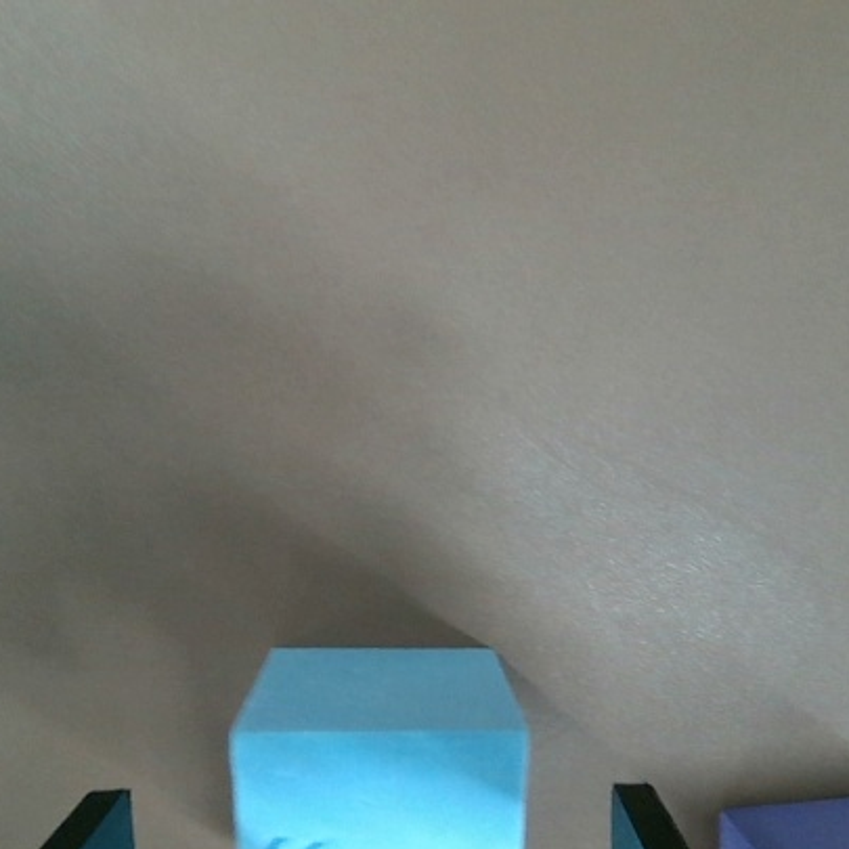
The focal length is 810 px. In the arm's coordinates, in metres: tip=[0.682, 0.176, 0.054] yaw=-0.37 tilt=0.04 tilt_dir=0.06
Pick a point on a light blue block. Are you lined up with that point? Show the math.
Light blue block: pixel (376, 759)
Going straight down, the gripper lands at: (373, 801)
Offset right in the image ≈ 0.001 m
Offset up in the image ≈ 0.010 m
Image right, in the arm's axes = (cos(yaw), sin(yaw)) = (cos(-0.37), sin(-0.37)) = (0.932, -0.362)
Image up, in the arm's axes = (-sin(yaw), cos(yaw)) = (0.362, 0.932)
Move = offset right × image right + offset up × image up = 0.001 × (0.932, -0.362) + 0.010 × (0.362, 0.932) = (0.005, 0.009) m
Target = tip + move = (0.682, 0.176) + (0.005, 0.009) = (0.687, 0.185) m
Distance to move = √(0.005² + 0.009²) = 0.010 m
Lined up (within 0.02 m)? 0.010 < 0.02, so yes
